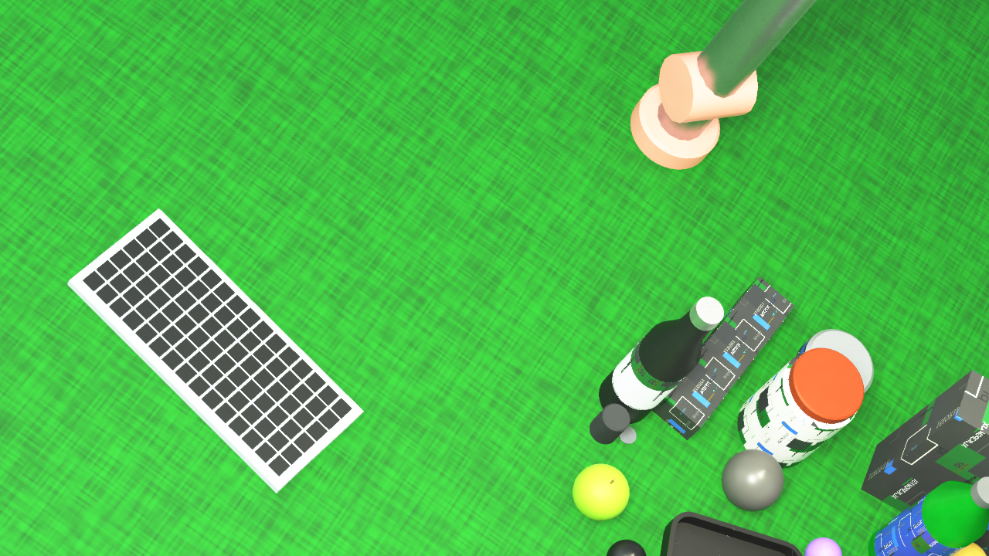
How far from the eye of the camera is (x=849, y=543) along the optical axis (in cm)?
250.8

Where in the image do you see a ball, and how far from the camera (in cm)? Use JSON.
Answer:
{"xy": [752, 479], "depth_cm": 242.9}

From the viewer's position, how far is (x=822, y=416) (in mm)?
2397

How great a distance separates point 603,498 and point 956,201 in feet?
2.200

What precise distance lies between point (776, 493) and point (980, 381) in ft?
0.800

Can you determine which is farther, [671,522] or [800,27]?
[800,27]

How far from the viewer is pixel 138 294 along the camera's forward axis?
2340mm

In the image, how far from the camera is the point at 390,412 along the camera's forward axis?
7.855ft

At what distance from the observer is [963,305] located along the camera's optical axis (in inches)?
106.24

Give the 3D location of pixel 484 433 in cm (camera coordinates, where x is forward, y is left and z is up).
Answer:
(242.0, 1.0, -16.4)

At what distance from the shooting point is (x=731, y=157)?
8.795ft

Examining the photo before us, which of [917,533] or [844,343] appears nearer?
[917,533]

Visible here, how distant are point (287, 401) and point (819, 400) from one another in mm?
554

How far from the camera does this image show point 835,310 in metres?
2.635

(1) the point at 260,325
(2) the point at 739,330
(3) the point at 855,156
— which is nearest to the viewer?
(1) the point at 260,325

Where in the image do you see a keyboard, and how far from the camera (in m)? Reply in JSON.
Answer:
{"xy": [215, 349], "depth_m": 2.341}

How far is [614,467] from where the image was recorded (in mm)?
2401

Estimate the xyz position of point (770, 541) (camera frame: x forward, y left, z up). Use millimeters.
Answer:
(2452, -294, -281)

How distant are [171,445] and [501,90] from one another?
59.5 centimetres
